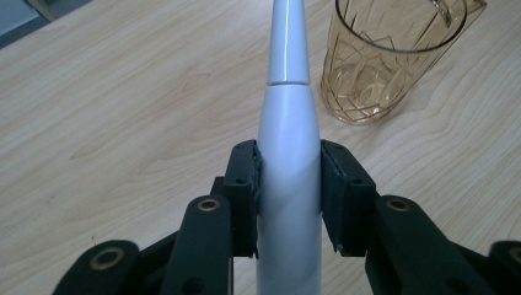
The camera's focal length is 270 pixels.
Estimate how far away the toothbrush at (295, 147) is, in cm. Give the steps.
Physical span ~ 2.2 cm
Edge pixels: (258, 147), (320, 147)
Span in the image = 320 - 258 = 62 px
Depth = focal length * physical span / span in the image = 270 * 2.2 / 62 = 9.6 cm
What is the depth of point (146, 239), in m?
0.221
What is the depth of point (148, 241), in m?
0.221
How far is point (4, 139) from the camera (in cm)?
26.6
